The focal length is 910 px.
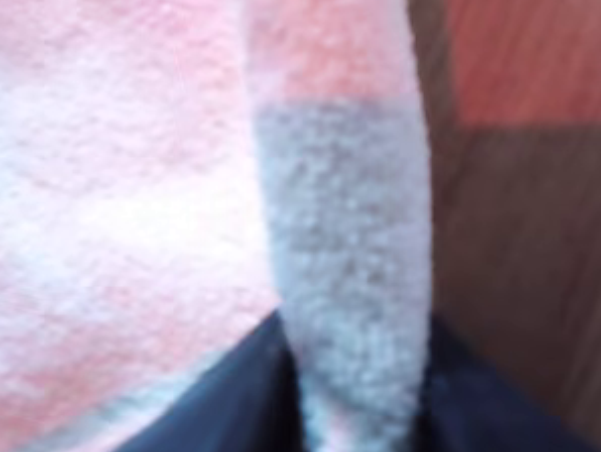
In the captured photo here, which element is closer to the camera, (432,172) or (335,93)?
(335,93)

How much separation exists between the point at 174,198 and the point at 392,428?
0.218 ft

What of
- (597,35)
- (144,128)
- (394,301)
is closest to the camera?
(394,301)

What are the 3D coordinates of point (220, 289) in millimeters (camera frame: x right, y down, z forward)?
(-13, 10, 146)

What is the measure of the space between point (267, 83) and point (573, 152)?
2.08 inches

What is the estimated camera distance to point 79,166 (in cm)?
16.3

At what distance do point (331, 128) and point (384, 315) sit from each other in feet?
0.073

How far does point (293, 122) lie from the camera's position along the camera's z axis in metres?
0.107

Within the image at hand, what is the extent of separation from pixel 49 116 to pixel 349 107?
0.267ft

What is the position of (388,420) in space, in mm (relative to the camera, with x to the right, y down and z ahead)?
(10, 21, 102)

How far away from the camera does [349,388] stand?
10.2cm

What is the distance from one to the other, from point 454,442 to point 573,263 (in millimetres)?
46

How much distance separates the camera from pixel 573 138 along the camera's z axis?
137mm

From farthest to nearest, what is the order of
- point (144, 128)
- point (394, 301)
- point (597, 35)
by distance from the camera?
point (144, 128) → point (597, 35) → point (394, 301)

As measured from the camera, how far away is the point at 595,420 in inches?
5.02

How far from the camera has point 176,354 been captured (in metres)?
0.147

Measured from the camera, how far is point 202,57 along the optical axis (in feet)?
0.520

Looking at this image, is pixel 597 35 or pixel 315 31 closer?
pixel 315 31

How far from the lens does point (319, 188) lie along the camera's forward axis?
10.5 centimetres

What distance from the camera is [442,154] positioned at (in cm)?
14.4

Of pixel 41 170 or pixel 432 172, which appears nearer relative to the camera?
pixel 432 172

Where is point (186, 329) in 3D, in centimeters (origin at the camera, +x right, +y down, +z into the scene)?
(-1.8, 1.6, 14.7)
